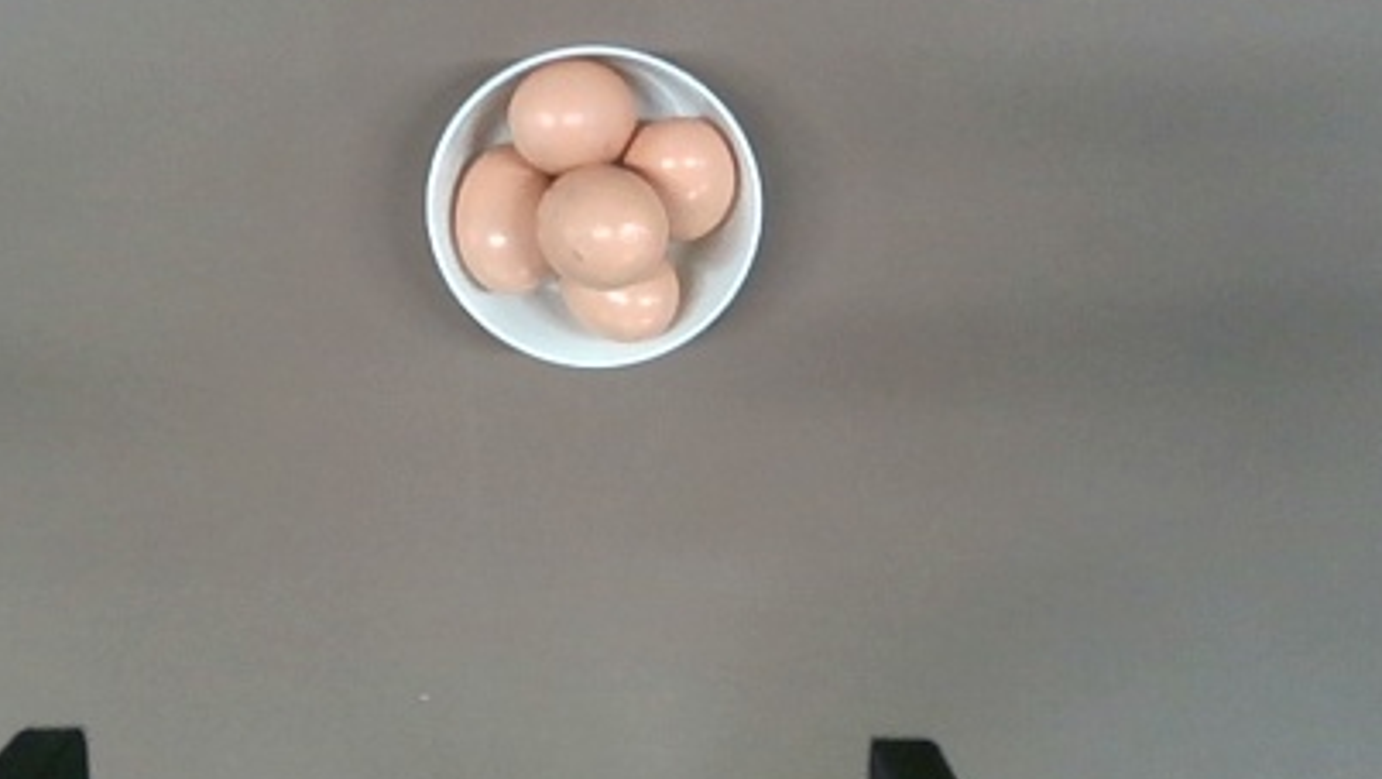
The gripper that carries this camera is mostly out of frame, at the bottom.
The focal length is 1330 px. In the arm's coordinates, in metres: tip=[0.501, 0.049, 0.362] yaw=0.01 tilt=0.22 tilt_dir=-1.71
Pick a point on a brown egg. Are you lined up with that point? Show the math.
Brown egg: at (605, 224)
Where the gripper would land: (564, 167)
Error right in the image: about 0.014 m
Error up in the image: about -0.015 m
Image right, in the arm's axes = (cos(yaw), sin(yaw)) = (cos(0.01), sin(0.01)) = (1.000, 0.010)
Image up, in the arm's axes = (-sin(yaw), cos(yaw)) = (-0.010, 1.000)
Move = error right * image right + error up * image up = 0.014 * (1.000, 0.010) + (-0.015) * (-0.010, 1.000) = (0.014, -0.015) m
New position = tip + move = (0.501, 0.049) + (0.014, -0.015) = (0.515, 0.034) m
Length of the move = sqrt(0.014^2 + (-0.015)^2) = 0.021 m
Lined up (within 0.02 m)? 0.021 >= 0.02, so no
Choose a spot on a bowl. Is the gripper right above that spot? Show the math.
Bowl: at (536, 320)
Where the gripper would land: (564, 167)
Error right in the image: about -0.012 m
Error up in the image: about -0.064 m
Image right, in the arm's axes = (cos(yaw), sin(yaw)) = (cos(0.01), sin(0.01)) = (1.000, 0.010)
Image up, in the arm's axes = (-sin(yaw), cos(yaw)) = (-0.010, 1.000)
Move = error right * image right + error up * image up = -0.012 * (1.000, 0.010) + (-0.064) * (-0.010, 1.000) = (-0.011, -0.064) m
New position = tip + move = (0.501, 0.049) + (-0.011, -0.064) = (0.490, -0.015) m
Length of the move = sqrt((-0.011)^2 + (-0.064)^2) = 0.065 m
Lined up (within 0.02 m)? 0.065 >= 0.02, so no
